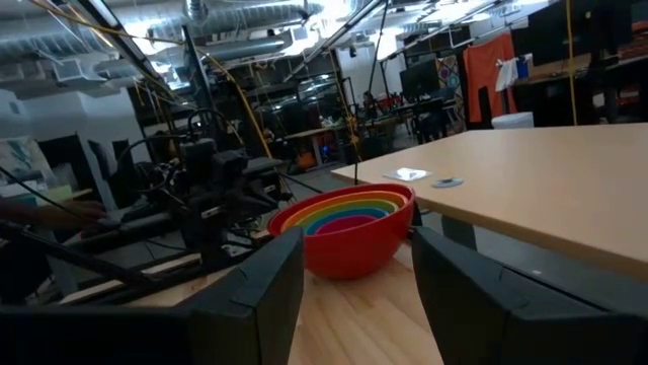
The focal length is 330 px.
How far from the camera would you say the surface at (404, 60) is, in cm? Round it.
~539 cm
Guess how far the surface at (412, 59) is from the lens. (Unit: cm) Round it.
~538 cm
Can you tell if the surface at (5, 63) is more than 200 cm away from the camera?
Yep
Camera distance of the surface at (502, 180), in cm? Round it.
~72 cm
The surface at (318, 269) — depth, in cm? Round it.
~51 cm
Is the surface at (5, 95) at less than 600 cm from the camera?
Yep
